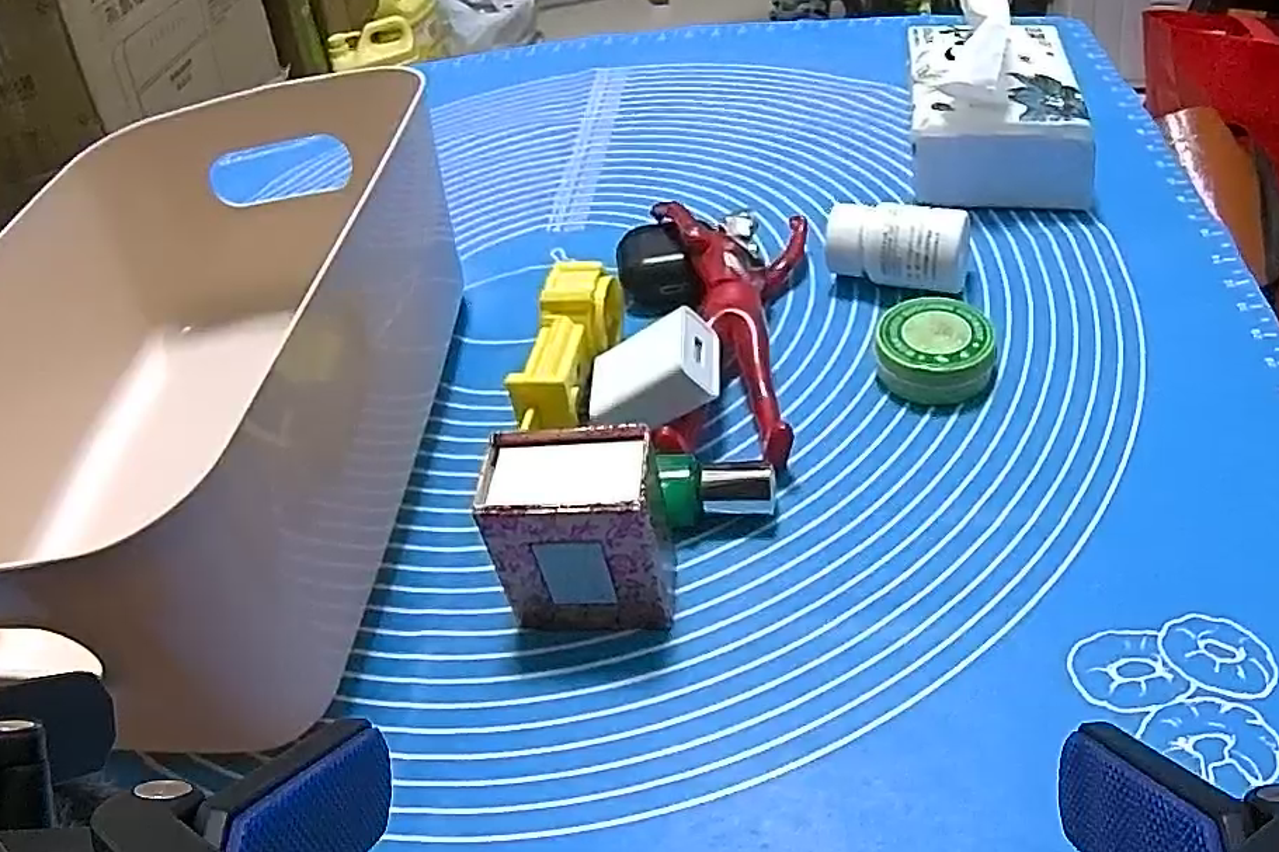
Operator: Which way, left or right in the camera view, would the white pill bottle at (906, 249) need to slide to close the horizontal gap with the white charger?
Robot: left
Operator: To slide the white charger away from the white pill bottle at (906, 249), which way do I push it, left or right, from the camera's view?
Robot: left
